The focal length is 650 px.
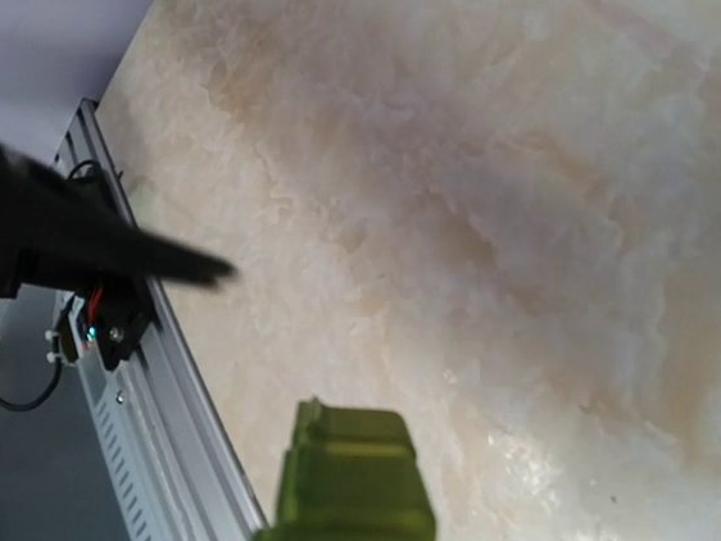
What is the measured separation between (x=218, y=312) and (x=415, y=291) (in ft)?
0.501

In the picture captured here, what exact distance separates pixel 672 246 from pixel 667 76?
6.6 cm

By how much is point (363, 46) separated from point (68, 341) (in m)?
0.378

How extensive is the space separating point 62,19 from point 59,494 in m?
0.438

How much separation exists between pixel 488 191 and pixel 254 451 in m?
0.191

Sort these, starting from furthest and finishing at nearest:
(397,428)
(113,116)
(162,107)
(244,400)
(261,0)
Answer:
(113,116)
(162,107)
(261,0)
(244,400)
(397,428)

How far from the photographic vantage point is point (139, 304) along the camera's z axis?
0.452 m

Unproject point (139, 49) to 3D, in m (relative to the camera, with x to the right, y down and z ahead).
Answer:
(-0.202, -0.204, 0.566)

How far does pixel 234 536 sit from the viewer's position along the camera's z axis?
0.349m

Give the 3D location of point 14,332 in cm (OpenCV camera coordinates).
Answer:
(-37.6, 6.7, 65.7)

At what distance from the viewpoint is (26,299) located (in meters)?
0.645

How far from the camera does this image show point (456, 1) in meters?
0.311

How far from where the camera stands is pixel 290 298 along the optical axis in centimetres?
35.5

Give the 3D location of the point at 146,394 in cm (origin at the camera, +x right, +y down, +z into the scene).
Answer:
(-15.0, 8.7, 44.2)

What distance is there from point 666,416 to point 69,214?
0.196 meters

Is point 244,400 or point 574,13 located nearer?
point 574,13

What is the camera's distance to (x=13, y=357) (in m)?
0.646

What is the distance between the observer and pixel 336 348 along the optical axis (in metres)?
0.324

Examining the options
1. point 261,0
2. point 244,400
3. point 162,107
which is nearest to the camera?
point 244,400

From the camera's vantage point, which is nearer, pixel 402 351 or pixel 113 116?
pixel 402 351

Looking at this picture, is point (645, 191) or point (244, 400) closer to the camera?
point (645, 191)

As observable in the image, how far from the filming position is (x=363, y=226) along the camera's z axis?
0.327 m

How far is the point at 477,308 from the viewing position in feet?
0.893
